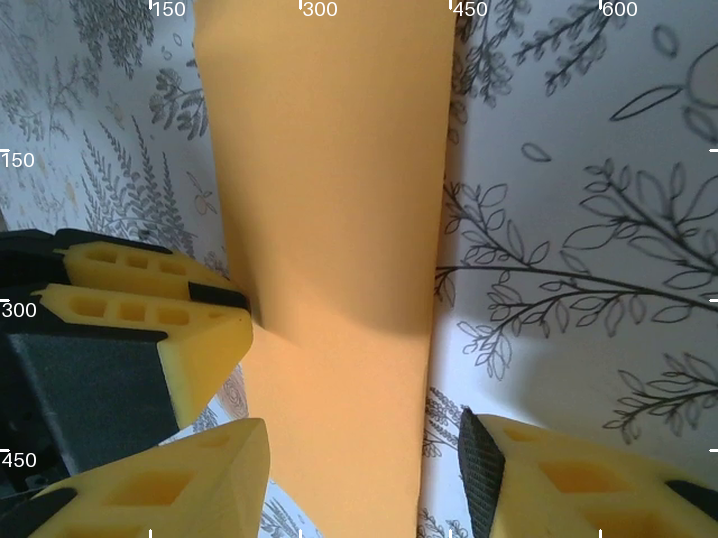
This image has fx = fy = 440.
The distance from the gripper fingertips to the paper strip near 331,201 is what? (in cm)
5.9 centimetres
